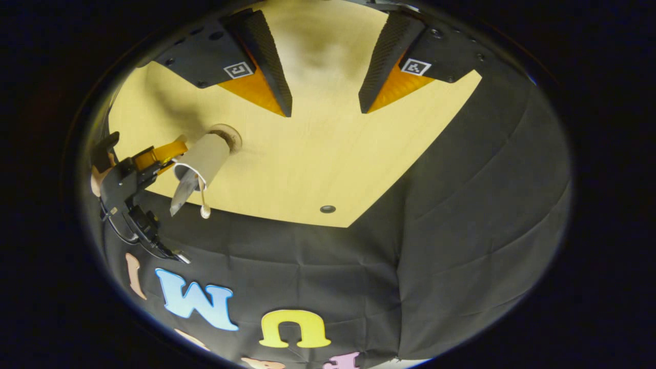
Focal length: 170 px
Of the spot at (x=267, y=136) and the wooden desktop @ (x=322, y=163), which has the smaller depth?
the spot at (x=267, y=136)
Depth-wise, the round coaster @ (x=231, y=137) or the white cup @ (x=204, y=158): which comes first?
the white cup
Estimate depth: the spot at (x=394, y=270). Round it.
roughly 76 centimetres
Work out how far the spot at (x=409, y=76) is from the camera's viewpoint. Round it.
roughly 7 centimetres
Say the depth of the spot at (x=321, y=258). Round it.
roughly 71 centimetres
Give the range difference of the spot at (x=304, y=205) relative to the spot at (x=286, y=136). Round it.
roughly 23 centimetres
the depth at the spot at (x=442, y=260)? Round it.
roughly 50 centimetres
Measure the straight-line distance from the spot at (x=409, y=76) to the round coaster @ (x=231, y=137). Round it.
roughly 37 centimetres
